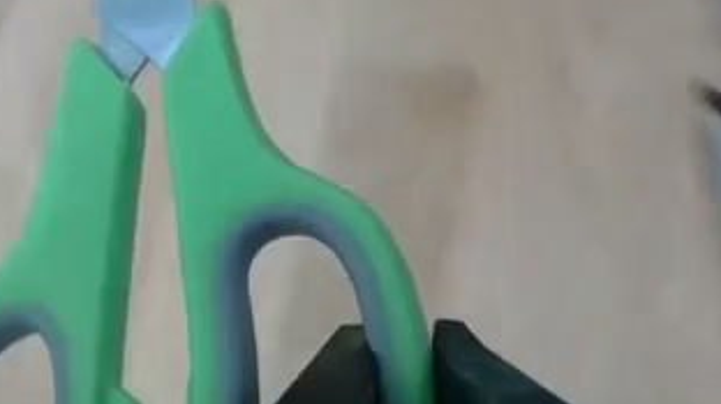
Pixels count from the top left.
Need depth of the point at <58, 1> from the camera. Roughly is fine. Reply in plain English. The point at <58, 1> lies at roughly 29 cm from the camera.
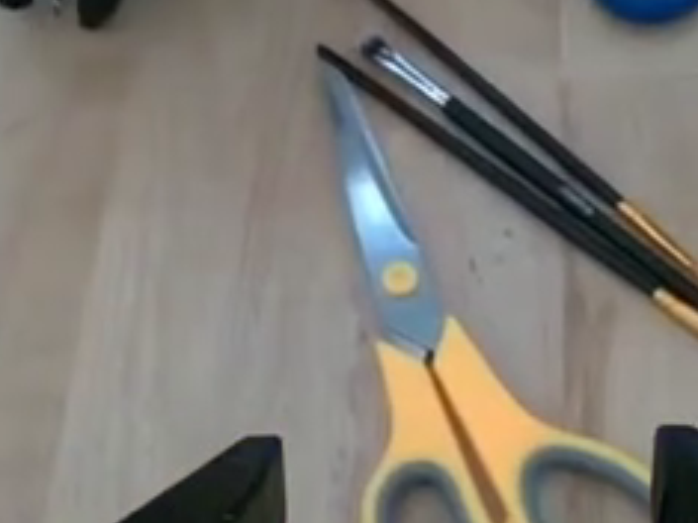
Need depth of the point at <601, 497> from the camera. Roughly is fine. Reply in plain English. The point at <601, 497> lies at roughly 24 cm from the camera.
